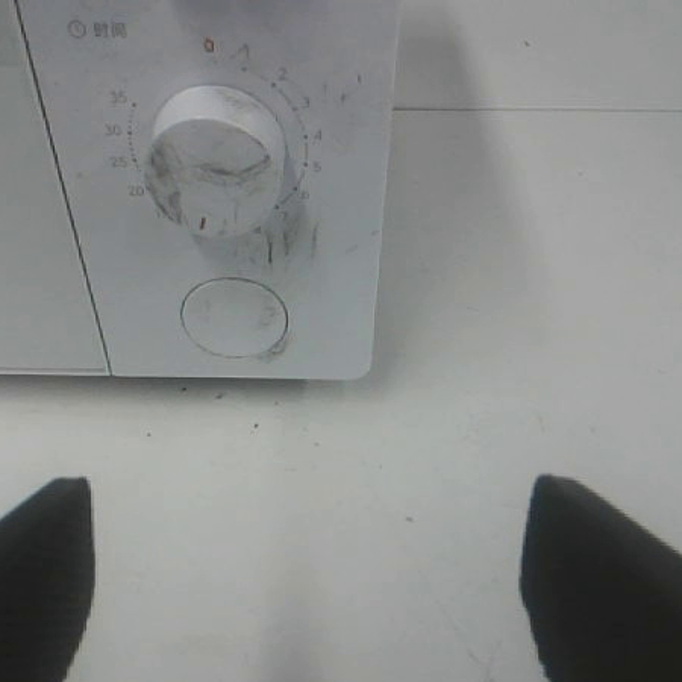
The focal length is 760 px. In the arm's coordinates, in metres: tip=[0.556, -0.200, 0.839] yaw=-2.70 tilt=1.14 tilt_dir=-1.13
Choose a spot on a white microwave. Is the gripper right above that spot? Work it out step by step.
White microwave: pixel (122, 188)
Spot straight below the gripper: below the image
Error right in the image ≈ -0.053 m
Error up in the image ≈ 0.122 m
Image right, in the arm's axes = (cos(yaw), sin(yaw)) = (cos(-2.70), sin(-2.70)) = (-0.904, -0.427)
Image up, in the arm's axes = (-sin(yaw), cos(yaw)) = (0.427, -0.904)
Move = error right · image right + error up · image up = -0.053 · (-0.904, -0.427) + 0.122 · (0.427, -0.904) = (0.100, -0.088) m
Target = tip + move = (0.556, -0.200) + (0.100, -0.088) = (0.656, -0.288) m
Distance to move = √(0.100² + (-0.088)²) = 0.133 m
Lined up (within 0.02 m)? 0.133 ≥ 0.02, so no
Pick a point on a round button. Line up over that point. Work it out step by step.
Round button: pixel (234, 317)
Spot straight below the gripper: below the image
Error right in the image ≈ -0.022 m
Error up in the image ≈ 0.119 m
Image right, in the arm's axes = (cos(yaw), sin(yaw)) = (cos(-2.70), sin(-2.70)) = (-0.904, -0.427)
Image up, in the arm's axes = (-sin(yaw), cos(yaw)) = (0.427, -0.904)
Move = error right · image right + error up · image up = -0.022 · (-0.904, -0.427) + 0.119 · (0.427, -0.904) = (0.071, -0.098) m
Target = tip + move = (0.556, -0.200) + (0.071, -0.098) = (0.627, -0.298) m
Distance to move = √(0.071² + (-0.098)²) = 0.121 m
Already lined up (within 0.02 m)? 0.121 ≥ 0.02, so no
